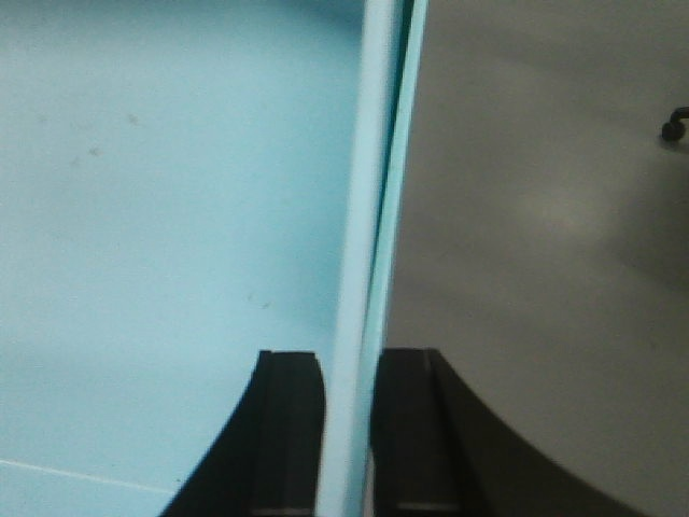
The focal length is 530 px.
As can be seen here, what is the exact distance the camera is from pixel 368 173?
0.473ft

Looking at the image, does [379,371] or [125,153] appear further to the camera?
[125,153]

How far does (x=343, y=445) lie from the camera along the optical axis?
120 mm

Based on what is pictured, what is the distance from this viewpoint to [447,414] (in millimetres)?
94

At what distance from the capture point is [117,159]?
209 millimetres

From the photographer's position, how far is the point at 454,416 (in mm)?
92

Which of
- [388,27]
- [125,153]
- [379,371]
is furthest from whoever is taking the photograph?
[125,153]

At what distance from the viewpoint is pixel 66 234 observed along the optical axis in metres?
0.22

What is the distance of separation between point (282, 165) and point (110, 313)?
0.301 ft

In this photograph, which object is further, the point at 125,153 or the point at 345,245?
the point at 125,153

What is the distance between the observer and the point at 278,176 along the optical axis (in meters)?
0.21

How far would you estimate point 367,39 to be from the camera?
0.478 ft

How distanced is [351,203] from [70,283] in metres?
0.14

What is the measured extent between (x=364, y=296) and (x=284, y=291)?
0.249 ft

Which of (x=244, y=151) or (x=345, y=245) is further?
(x=244, y=151)

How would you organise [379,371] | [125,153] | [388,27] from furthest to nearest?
[125,153] → [388,27] → [379,371]

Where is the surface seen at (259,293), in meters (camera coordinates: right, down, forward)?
(-0.034, 0.021, 0.211)

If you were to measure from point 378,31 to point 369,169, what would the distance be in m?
0.04

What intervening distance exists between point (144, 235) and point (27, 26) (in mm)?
102

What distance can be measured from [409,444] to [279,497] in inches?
0.96

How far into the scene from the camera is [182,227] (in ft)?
0.70

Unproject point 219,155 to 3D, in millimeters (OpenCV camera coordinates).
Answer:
(-50, -34, 212)

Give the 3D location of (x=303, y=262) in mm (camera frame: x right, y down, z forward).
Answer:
(-18, 9, 219)
